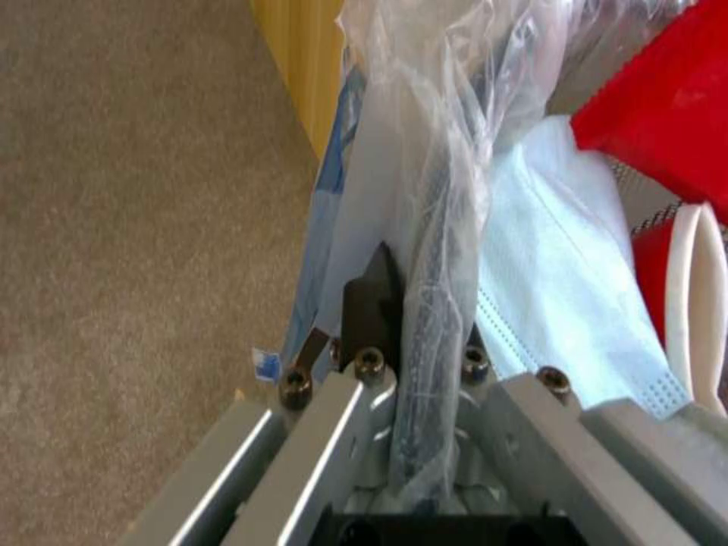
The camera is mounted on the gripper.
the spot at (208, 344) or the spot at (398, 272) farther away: The spot at (208, 344).
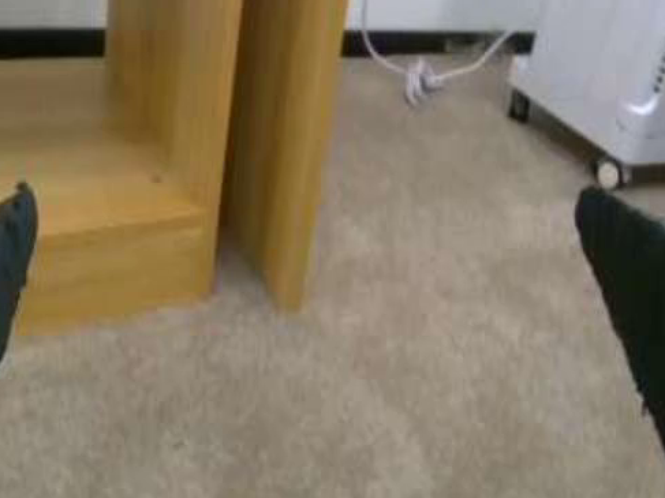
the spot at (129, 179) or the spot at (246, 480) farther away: The spot at (129, 179).
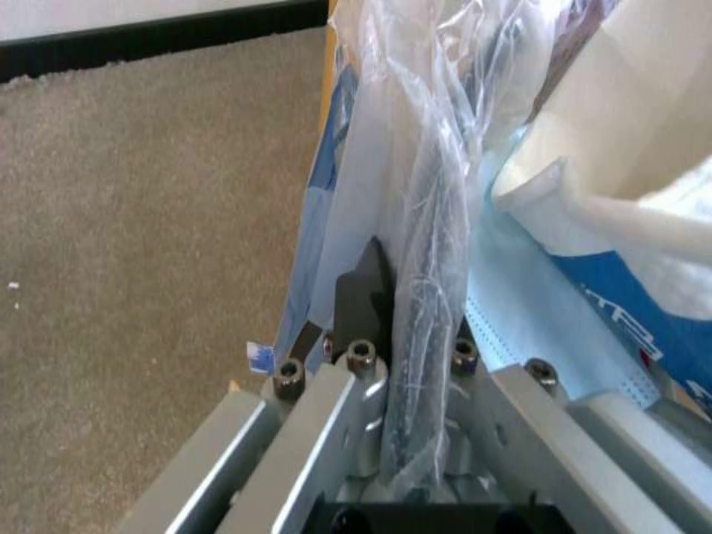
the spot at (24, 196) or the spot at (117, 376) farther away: The spot at (24, 196).
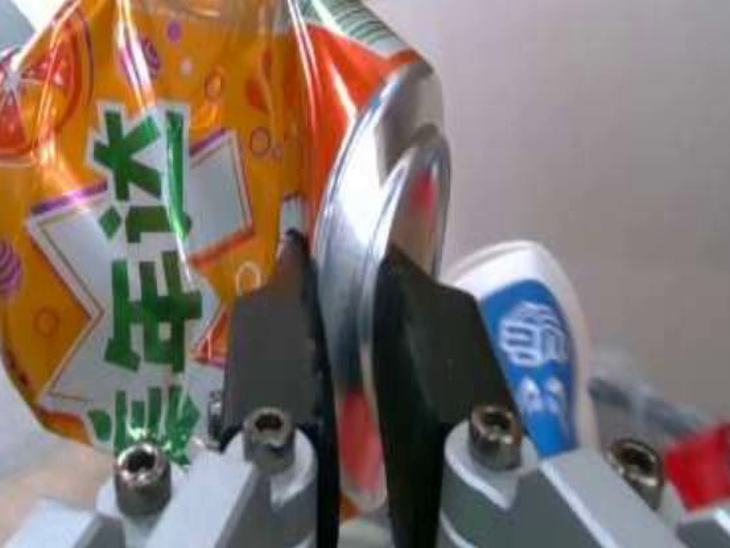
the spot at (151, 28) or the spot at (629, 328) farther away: The spot at (629, 328).
